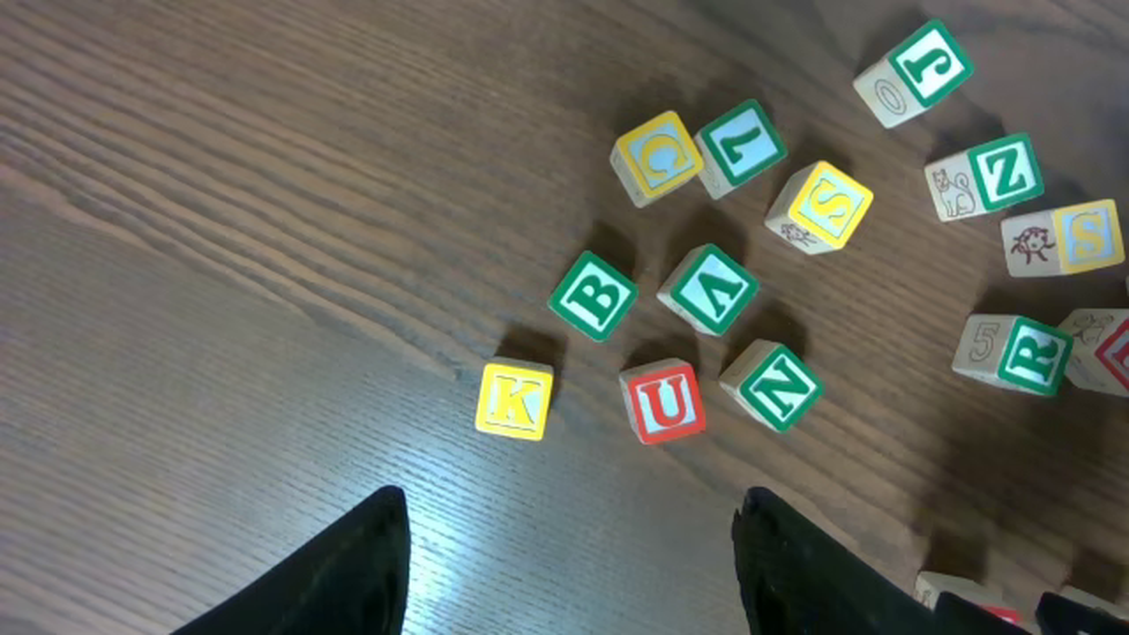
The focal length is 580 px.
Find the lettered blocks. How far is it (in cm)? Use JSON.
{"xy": [669, 404], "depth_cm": 25.2}
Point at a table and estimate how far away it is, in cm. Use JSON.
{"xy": [214, 265], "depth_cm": 27.3}
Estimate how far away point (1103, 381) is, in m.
0.266
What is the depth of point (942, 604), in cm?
24.4
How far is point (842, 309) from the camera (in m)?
0.284
